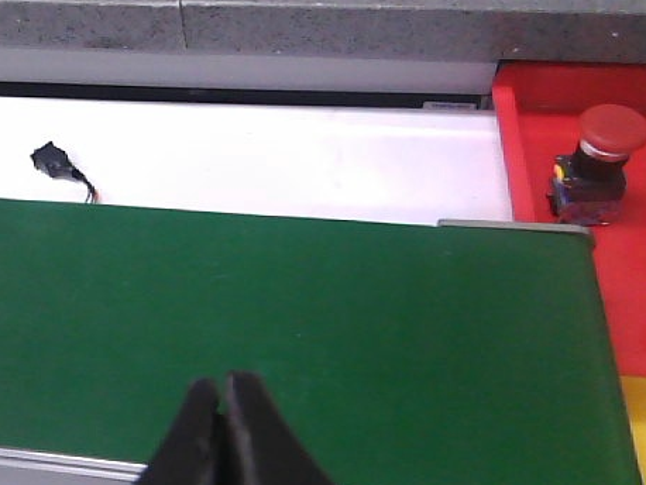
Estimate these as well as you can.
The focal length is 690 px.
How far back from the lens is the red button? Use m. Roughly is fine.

0.39 m

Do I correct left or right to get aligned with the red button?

right

